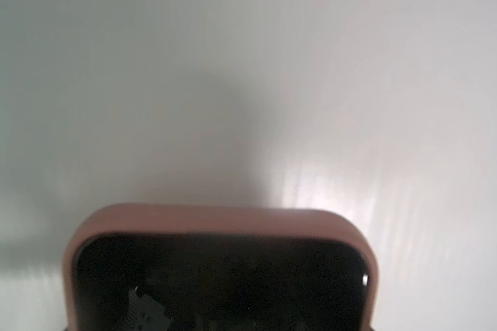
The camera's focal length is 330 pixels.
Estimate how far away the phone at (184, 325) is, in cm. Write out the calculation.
Actual size ≈ 6.9 cm
Edges: (68, 325), (368, 325)
Apparent size = 368 - 68 = 300 px
Depth = focal length × actual size / apparent size = 330 × 6.9 / 300 = 7.6 cm
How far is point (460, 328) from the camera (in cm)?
15.6
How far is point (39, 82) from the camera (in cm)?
8.5
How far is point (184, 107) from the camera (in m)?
0.094
